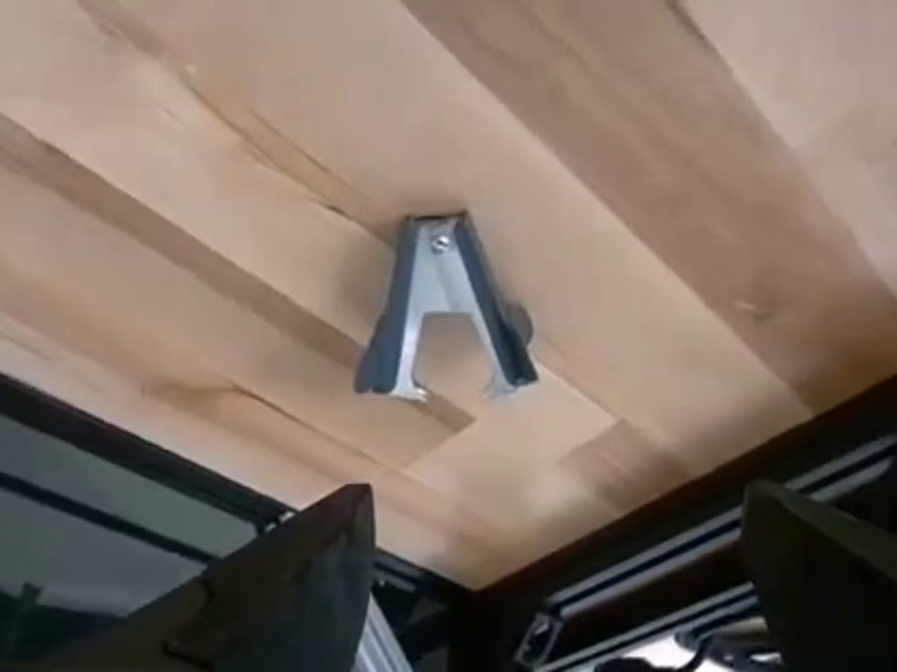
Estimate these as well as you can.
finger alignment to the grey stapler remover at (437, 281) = left by 3.0 cm / up by 1.3 cm
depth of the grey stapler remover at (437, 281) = 20.8 cm
